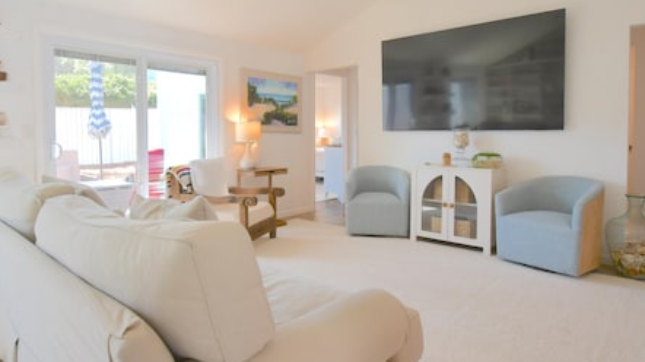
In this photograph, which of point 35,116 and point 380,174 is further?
point 380,174

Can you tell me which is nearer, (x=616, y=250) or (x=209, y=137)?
(x=616, y=250)

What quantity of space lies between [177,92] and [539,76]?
3829 millimetres

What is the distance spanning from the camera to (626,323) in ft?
8.84

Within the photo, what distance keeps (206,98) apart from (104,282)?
4.32m

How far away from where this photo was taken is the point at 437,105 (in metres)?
4.78

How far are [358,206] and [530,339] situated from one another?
8.12 feet

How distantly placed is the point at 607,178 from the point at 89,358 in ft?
14.0

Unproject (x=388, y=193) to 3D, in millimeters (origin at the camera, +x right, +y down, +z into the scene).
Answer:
(770, 135, 5035)

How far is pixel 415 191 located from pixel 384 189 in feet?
1.78

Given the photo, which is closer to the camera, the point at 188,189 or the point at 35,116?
the point at 35,116

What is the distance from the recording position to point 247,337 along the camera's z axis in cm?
100

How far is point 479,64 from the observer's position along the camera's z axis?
4424mm

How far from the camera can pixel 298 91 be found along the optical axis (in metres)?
6.00

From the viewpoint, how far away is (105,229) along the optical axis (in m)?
1.08

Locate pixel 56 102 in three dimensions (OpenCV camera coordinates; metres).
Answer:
(-2.46, -0.72, 3.73)

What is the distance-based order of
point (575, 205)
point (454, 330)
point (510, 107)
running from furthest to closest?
point (510, 107) → point (575, 205) → point (454, 330)

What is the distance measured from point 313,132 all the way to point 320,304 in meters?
4.68

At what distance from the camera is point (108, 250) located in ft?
3.40

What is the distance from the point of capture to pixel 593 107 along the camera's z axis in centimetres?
393

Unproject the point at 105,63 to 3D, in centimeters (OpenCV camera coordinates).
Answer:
(-220, -119, 409)

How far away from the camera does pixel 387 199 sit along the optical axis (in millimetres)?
4774

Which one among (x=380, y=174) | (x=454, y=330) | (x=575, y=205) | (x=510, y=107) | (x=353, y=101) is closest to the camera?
(x=454, y=330)
